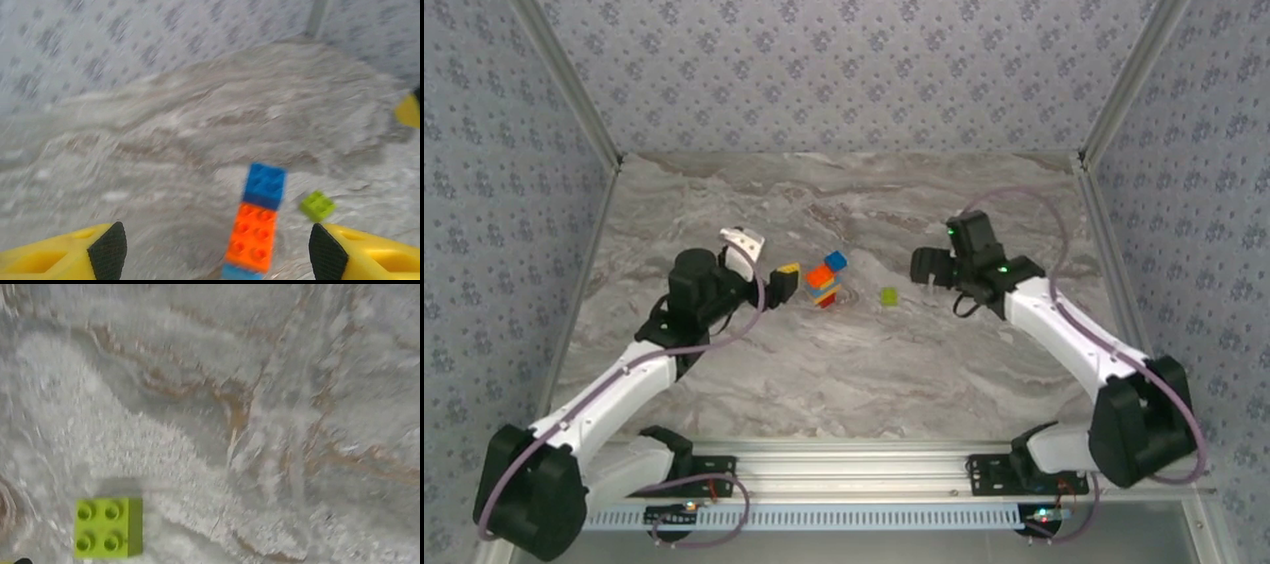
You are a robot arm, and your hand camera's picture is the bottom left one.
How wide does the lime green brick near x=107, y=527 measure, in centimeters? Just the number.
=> 3.6
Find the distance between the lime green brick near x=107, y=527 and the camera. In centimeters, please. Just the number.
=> 22.1
